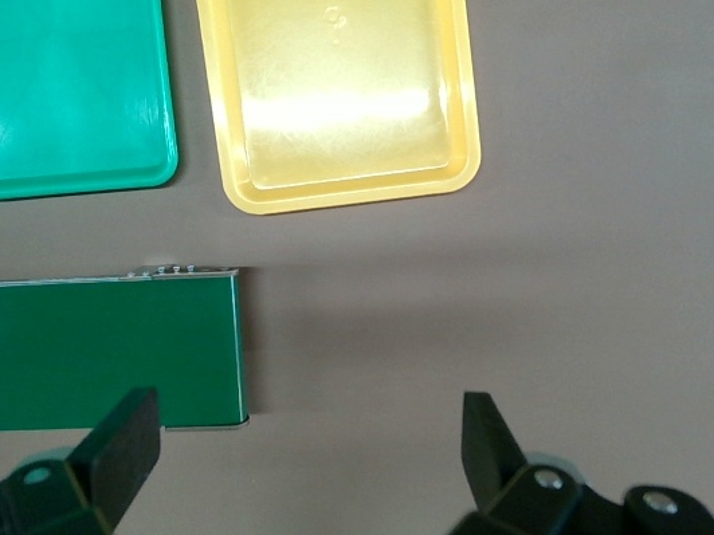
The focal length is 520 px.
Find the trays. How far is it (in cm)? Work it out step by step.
Pixel: (333, 52)
Edge pixels: (204, 56), (469, 28)
Apparent size = √((469 - 204)² + (56 - 28)²) = 266 px
True size ≈ 26.5 cm
Distance from the camera = focal length × true size / apparent size = 520 × 26.5 / 266 = 51.8 cm
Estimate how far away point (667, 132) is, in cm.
54.0
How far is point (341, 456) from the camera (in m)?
0.58
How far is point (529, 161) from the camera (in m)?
0.55
